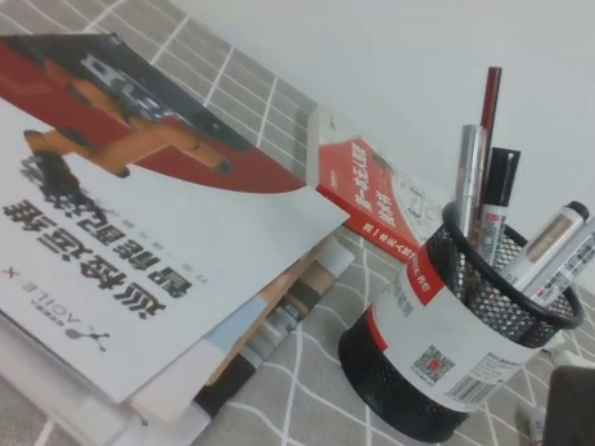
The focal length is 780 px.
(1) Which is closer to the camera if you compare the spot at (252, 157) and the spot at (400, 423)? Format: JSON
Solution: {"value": "spot at (400, 423)"}
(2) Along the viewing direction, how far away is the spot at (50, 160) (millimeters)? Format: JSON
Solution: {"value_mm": 384}
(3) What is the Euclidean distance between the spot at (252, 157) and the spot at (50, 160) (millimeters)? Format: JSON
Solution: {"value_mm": 168}
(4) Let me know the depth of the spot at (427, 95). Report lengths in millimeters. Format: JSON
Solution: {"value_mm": 759}
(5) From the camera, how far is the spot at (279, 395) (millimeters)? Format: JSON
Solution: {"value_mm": 367}
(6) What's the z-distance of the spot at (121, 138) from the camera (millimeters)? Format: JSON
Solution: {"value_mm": 444}
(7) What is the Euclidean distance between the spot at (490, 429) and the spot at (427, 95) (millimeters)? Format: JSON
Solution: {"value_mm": 385}
